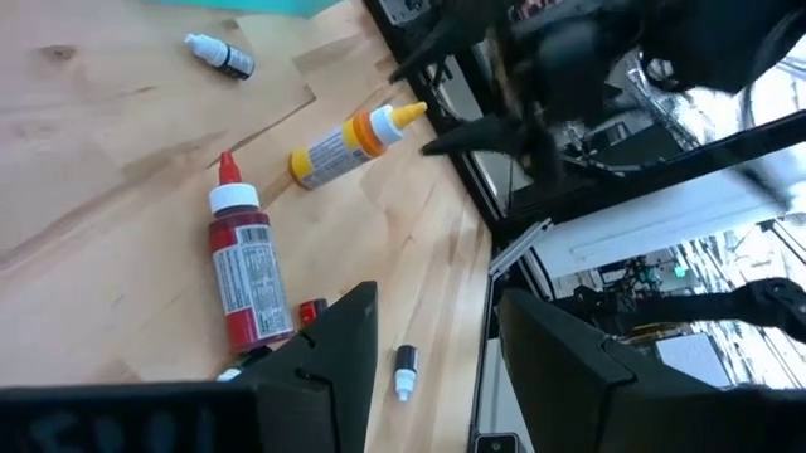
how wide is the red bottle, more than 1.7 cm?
yes
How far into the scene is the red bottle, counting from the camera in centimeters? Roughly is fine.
22 cm
